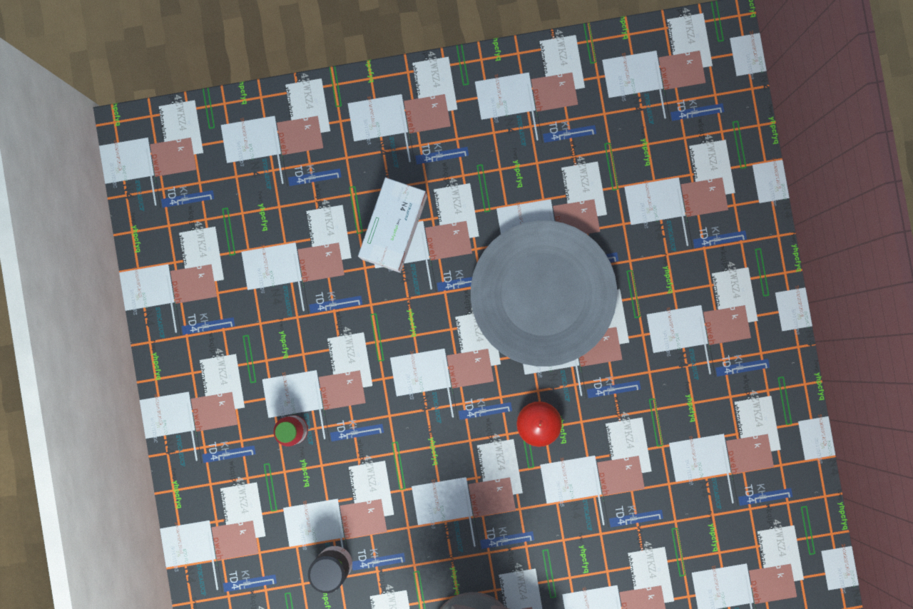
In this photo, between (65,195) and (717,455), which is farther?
(717,455)

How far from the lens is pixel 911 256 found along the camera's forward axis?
180.6 cm

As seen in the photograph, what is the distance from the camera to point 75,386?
199.9 cm

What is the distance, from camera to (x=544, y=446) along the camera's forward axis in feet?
7.541

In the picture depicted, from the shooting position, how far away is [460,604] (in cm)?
229.2

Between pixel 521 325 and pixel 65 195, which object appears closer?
pixel 65 195

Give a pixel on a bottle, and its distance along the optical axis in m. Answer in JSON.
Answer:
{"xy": [290, 431], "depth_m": 2.244}

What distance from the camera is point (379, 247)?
2279 millimetres

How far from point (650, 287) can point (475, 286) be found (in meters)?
0.267

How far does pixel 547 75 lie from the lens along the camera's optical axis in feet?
7.737

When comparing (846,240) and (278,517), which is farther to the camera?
(278,517)

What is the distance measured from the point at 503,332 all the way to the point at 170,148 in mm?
583

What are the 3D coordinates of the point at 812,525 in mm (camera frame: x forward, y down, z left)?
(2322, 334, -535)

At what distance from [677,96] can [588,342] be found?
1.316 feet

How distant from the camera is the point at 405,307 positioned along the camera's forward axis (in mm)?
2347

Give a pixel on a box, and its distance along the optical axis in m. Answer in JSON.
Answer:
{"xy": [392, 224], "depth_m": 2.280}

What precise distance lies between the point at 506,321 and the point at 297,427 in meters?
0.354

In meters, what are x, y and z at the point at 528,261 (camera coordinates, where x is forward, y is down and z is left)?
(2.343, -0.066, -0.109)

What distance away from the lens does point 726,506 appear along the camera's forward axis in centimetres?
232.6
